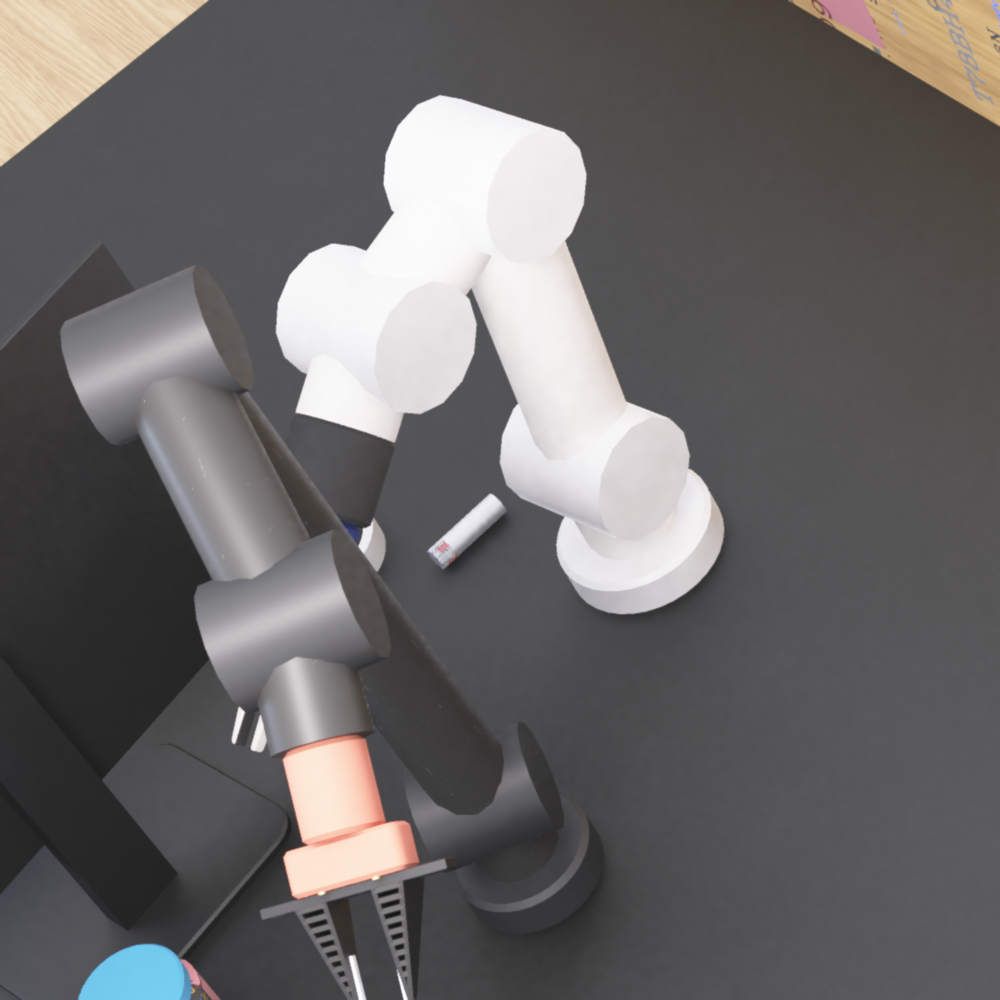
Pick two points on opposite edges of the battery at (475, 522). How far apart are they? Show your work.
Actual span ~ 6.8 cm
Edge pixels: (434, 561), (499, 501)
Apparent span = sqrt((499 - 434)**2 + (561 - 501)**2) = 88 px
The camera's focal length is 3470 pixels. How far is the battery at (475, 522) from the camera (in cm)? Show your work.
Distance = focal length * actual span / apparent span = 3470 * 6.8 / 88 = 268.1 cm
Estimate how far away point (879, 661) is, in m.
2.38
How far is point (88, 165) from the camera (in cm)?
312.0
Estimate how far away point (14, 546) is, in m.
2.34
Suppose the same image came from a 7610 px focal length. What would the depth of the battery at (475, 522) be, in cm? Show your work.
Distance = focal length * actual span / apparent span = 7610 * 6.8 / 88 = 588.0 cm
